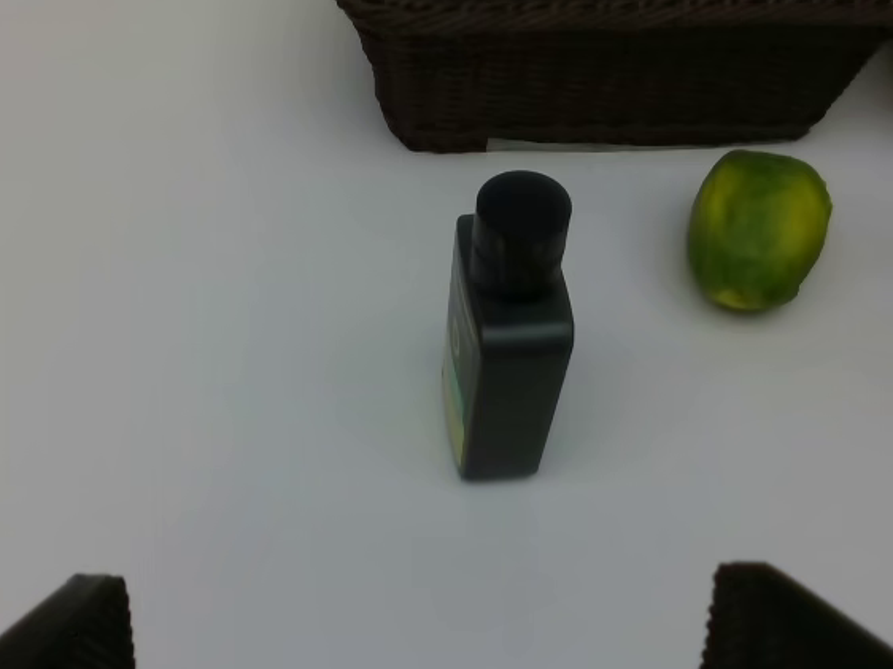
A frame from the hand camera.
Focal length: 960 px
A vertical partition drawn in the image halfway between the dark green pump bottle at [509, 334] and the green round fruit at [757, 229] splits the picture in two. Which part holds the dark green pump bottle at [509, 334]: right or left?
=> left
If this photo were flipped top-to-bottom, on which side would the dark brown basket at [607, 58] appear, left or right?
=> right
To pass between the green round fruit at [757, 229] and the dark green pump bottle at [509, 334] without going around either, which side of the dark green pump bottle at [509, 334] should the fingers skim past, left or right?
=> right
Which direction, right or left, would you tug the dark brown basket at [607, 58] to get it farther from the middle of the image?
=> right
